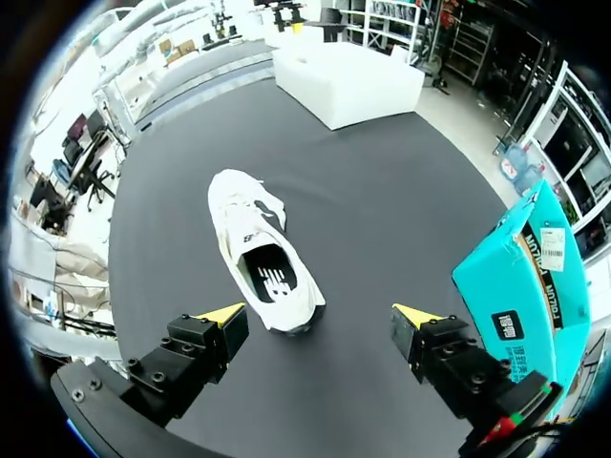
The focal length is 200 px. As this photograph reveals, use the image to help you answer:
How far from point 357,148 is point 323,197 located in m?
0.155

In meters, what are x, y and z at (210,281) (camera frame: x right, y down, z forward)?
(-0.178, 0.077, 0.286)

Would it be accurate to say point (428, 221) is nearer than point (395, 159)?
Yes

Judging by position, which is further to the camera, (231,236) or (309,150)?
(309,150)

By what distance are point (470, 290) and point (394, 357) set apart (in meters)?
0.160

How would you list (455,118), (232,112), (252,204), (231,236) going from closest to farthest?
(231,236)
(252,204)
(232,112)
(455,118)

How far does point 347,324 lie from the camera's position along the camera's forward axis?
0.859 ft

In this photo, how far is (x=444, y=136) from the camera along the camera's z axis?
17.49 inches

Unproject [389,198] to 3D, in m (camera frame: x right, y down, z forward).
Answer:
(0.126, -0.066, 0.349)

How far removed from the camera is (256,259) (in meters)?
0.262

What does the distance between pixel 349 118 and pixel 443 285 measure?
41.1 cm

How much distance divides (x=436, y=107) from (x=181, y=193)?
2.849m

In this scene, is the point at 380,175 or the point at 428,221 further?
the point at 380,175

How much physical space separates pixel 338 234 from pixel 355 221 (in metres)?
0.037

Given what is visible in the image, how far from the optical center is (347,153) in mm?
397

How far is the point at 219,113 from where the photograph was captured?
19.61 inches

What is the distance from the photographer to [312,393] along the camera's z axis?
0.218 m

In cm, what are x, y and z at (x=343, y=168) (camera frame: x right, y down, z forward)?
(4.6, -13.1, 37.8)

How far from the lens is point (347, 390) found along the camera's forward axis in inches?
8.64

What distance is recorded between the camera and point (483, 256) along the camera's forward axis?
208 mm

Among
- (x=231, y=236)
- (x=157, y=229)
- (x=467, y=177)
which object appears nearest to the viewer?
(x=231, y=236)

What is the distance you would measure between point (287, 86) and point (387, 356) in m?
0.713

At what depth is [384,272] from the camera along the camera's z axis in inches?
11.54
